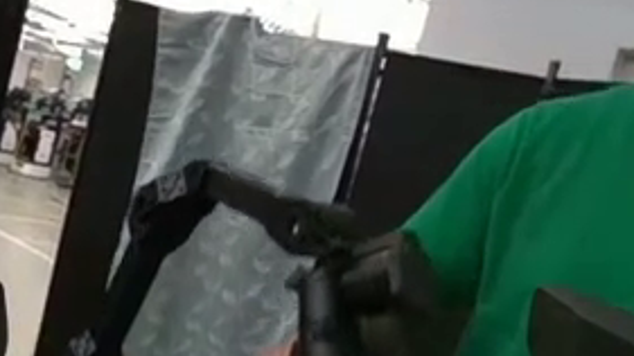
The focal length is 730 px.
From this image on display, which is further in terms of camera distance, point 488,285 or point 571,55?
point 571,55

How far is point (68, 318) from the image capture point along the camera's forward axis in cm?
264.9

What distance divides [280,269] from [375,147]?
0.53m

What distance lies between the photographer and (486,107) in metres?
2.34

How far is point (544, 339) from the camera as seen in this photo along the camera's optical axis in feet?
0.36

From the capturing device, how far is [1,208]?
4.57 meters

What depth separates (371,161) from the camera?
2.46m

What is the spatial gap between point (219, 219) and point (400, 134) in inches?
27.94

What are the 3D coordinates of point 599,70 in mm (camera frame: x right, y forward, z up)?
(1150, 3210, 441)

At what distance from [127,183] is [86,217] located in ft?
0.65

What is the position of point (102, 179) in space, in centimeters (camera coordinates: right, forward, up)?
(-79.6, 263.6, -0.4)

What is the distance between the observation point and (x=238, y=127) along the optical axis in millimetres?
2636

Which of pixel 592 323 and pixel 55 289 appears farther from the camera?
pixel 55 289

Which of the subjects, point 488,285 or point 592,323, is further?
point 488,285

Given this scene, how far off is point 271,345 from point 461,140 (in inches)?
36.85

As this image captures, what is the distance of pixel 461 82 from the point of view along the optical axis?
2.38m

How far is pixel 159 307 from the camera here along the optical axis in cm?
270.4
